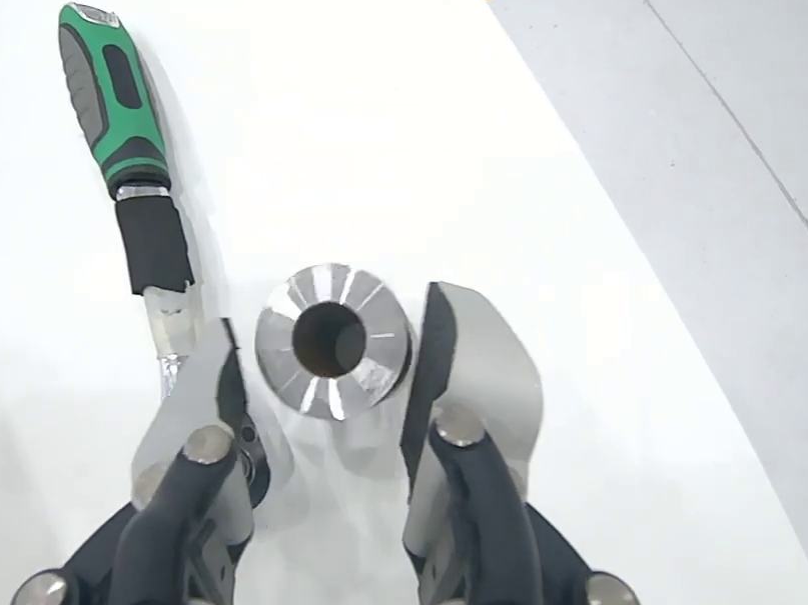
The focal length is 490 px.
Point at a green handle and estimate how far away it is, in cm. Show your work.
Position in the image: (110, 93)
Endpoints: (73, 106), (150, 88)
Size in the image = √((150 - 73)² + (106 - 88)²) = 79 px
Actual size ≈ 2.8 cm
Distance = focal length × actual size / size in the image = 490 × 2.8 / 79 = 17.4 cm
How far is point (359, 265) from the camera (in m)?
0.177
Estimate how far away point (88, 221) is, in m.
0.197
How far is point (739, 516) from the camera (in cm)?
14.7
